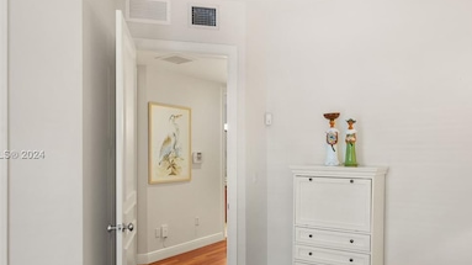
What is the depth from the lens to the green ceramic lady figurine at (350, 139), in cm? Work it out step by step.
Opposite edges: (351, 118), (350, 166)
Actual size parallel to the image plane ≈ 39.3 cm
Size in the image = √((351 − 350)² + (166 − 118)²) = 48 px
Focal length ≈ 370 px
Depth = focal length × actual size ÷ size in the image = 370 × 39.3 ÷ 48 = 302.9 cm
